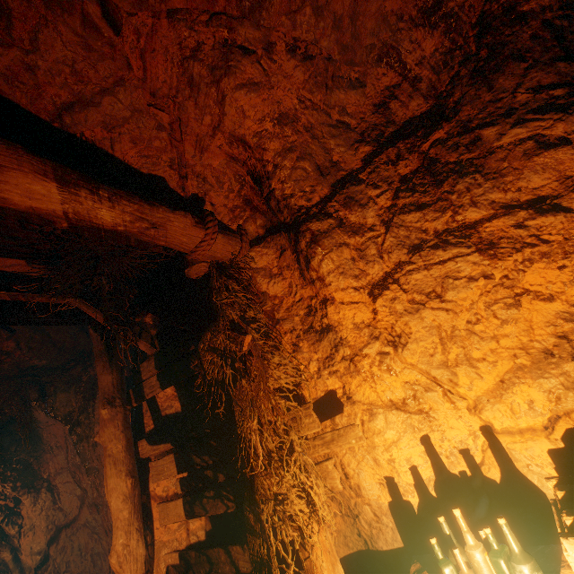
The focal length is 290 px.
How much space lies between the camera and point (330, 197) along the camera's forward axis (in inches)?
107

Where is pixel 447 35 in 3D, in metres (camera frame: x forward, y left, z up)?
(2.27, -1.27, 1.99)

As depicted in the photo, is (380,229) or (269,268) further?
(269,268)

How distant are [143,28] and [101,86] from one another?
49cm

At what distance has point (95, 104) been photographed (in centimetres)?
208

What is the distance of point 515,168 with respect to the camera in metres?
2.12

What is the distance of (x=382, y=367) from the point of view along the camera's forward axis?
2.56 m

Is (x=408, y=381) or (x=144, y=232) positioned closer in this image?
(x=144, y=232)

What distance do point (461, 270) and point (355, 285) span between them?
33.5 inches

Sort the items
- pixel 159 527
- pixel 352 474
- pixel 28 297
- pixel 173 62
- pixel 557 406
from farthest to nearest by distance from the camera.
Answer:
pixel 159 527, pixel 28 297, pixel 352 474, pixel 557 406, pixel 173 62

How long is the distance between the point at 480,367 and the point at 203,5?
331 centimetres

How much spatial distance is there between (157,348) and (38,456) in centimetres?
456

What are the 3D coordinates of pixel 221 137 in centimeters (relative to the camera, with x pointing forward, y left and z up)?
(250, 57, 130)

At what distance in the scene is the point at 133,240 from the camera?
299 centimetres

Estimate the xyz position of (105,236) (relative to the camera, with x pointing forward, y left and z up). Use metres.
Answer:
(2.79, 1.76, 0.49)

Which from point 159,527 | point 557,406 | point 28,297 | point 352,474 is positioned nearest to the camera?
point 557,406

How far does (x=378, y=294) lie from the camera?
2645mm

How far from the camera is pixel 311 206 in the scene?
263cm

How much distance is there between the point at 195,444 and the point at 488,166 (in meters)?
4.33

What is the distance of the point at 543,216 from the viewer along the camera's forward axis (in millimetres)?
2061

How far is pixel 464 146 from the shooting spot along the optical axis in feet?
7.54

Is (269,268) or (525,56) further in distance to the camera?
(269,268)

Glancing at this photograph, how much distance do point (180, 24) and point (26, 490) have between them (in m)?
8.33
